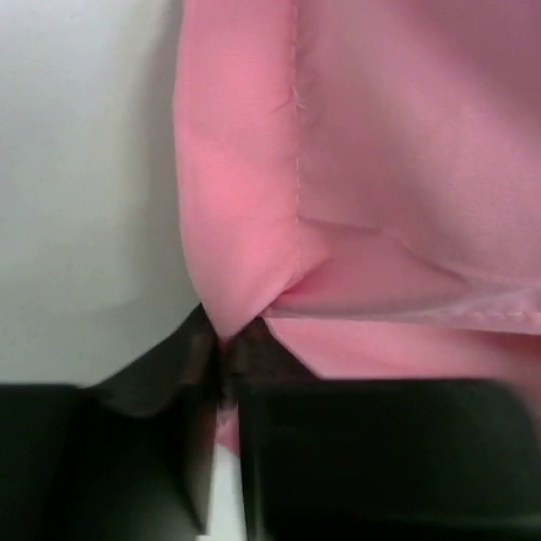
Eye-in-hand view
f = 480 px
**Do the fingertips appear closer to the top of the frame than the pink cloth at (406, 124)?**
no

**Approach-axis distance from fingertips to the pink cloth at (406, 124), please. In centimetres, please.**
about 3.1 centimetres

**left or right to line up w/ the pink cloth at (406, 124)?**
right

